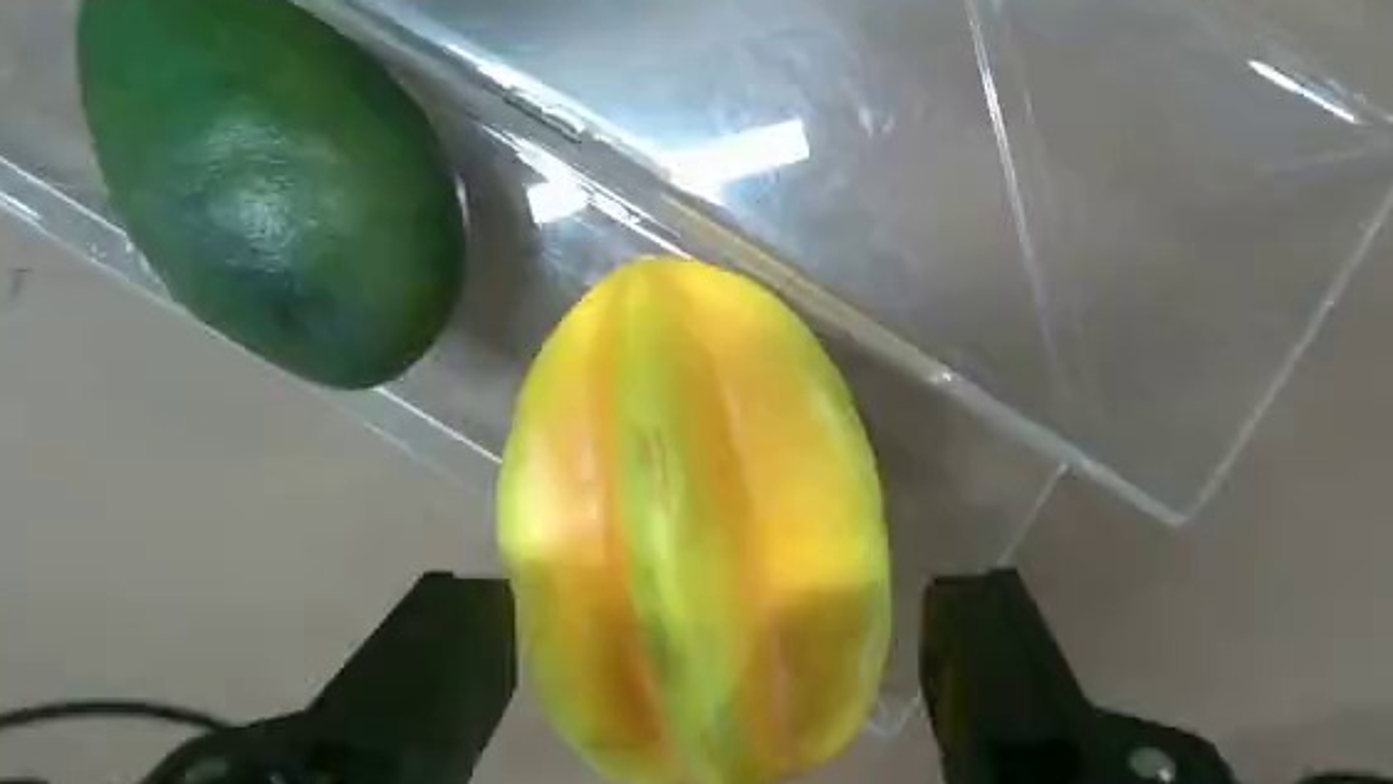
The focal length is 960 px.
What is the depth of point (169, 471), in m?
0.251
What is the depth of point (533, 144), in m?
0.248
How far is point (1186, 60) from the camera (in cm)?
24.9
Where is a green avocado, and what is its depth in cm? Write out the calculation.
Position in the image: (280, 184)
Edges: (77, 56), (457, 293)
Span in the image = sqrt((457 - 77)**2 + (293 - 56)**2) = 448 px
True span ~ 8.1 cm
Distance = focal length * true span / span in the image = 960 * 8.1 / 448 = 17.4 cm
